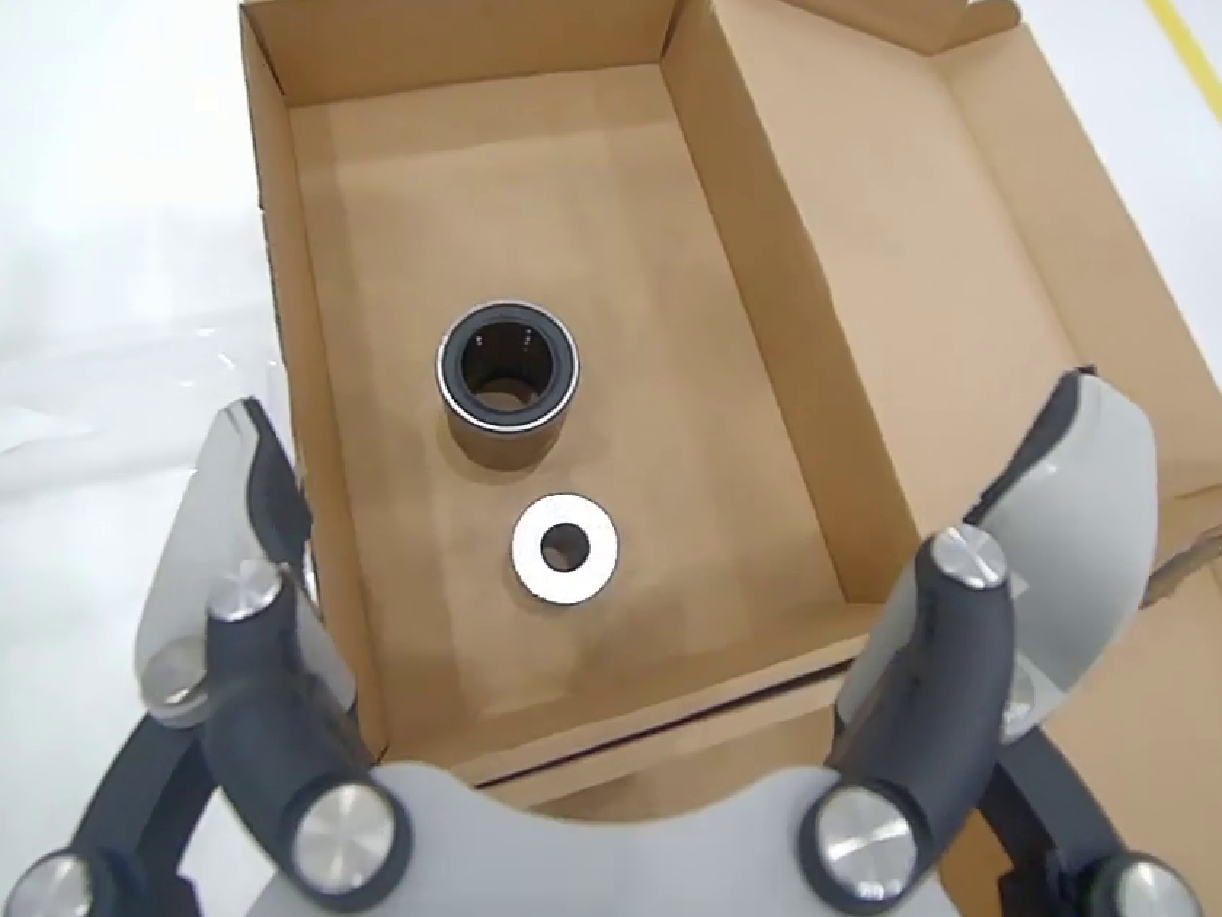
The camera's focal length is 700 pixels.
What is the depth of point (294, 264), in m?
0.288
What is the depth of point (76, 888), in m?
0.064
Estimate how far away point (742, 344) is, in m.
0.341
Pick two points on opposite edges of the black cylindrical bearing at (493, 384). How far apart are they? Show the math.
True size ≈ 4.8 cm
Opposite edges: (440, 384), (576, 384)
Apparent size = 576 - 440 = 136 px
